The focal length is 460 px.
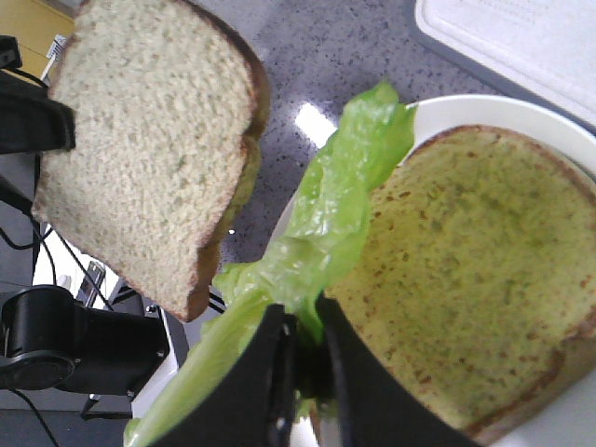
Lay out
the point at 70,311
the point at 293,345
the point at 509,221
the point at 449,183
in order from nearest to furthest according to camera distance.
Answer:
the point at 293,345 → the point at 509,221 → the point at 449,183 → the point at 70,311

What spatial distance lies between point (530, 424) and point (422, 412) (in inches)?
4.32

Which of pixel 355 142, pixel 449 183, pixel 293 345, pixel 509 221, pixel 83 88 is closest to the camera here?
pixel 293 345

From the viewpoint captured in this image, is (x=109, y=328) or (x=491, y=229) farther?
(x=109, y=328)

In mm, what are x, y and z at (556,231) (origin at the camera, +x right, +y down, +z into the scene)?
(82, 6, 145)

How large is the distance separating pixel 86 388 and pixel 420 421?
55.3cm

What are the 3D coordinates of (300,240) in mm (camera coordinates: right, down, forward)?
(2, 8, 135)

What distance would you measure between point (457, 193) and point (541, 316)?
0.178 ft

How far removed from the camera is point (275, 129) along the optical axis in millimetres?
327

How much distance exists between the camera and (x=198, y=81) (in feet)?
0.643

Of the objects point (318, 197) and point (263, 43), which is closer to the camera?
point (318, 197)

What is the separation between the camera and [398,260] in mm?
187

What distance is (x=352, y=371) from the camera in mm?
80

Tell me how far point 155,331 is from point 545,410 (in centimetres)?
46.7

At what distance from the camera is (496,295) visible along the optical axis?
154 millimetres

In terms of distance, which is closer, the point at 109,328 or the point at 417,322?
the point at 417,322

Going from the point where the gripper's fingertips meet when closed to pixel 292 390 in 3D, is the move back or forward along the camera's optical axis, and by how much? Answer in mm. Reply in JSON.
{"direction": "back", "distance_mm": 20}

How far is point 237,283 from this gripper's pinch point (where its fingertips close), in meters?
0.039

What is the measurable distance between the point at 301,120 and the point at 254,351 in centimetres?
23.8

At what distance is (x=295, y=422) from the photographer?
110mm

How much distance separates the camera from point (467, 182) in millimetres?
176

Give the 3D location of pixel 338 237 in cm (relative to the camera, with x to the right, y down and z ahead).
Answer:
(1.2, 0.7, 13.0)

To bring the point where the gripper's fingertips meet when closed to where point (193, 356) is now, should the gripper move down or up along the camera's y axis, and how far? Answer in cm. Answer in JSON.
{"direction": "down", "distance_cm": 1.8}

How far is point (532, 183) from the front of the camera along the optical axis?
0.157 meters

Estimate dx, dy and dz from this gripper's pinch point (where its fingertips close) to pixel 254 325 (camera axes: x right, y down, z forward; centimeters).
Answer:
(-1.5, 0.1, 1.7)

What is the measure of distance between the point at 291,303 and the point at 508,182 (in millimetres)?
94

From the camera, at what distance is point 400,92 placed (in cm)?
25.1
